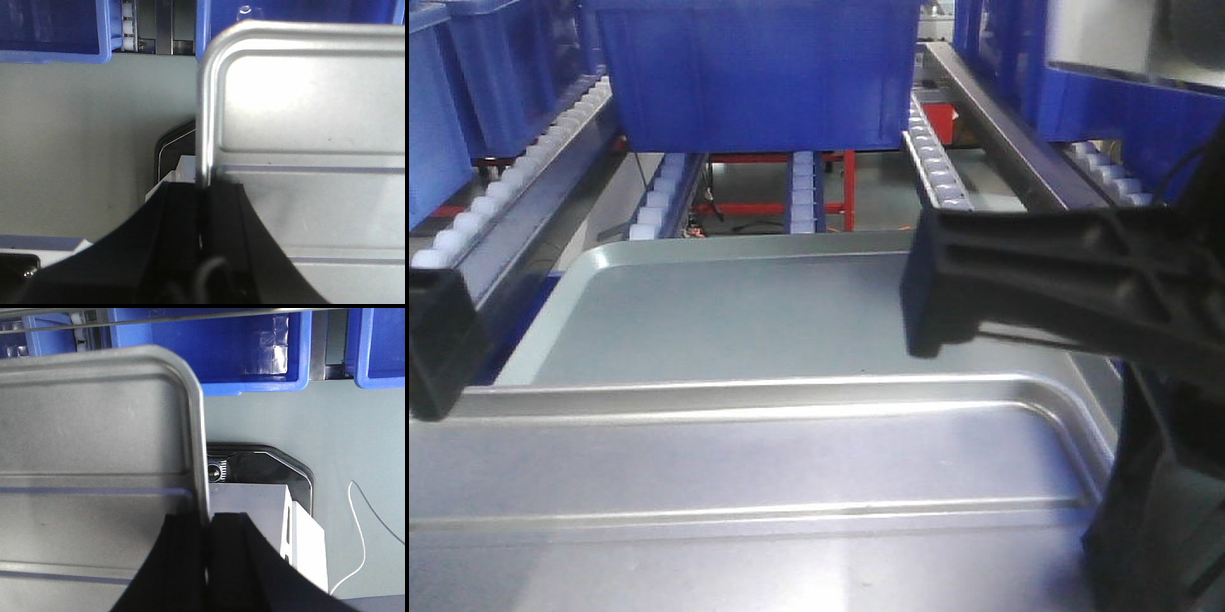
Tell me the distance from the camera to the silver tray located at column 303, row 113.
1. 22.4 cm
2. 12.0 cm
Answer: 2. 12.0 cm
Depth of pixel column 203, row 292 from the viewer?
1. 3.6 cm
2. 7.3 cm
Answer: 2. 7.3 cm
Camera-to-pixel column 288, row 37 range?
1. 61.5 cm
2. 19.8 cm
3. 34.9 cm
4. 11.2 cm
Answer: 4. 11.2 cm
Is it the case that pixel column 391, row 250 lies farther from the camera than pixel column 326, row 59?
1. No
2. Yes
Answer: 2. Yes
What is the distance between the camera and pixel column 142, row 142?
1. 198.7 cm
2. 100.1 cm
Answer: 2. 100.1 cm
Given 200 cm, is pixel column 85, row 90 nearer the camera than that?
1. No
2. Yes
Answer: 2. Yes
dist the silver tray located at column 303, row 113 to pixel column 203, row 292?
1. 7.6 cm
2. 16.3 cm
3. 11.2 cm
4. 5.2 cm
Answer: 1. 7.6 cm
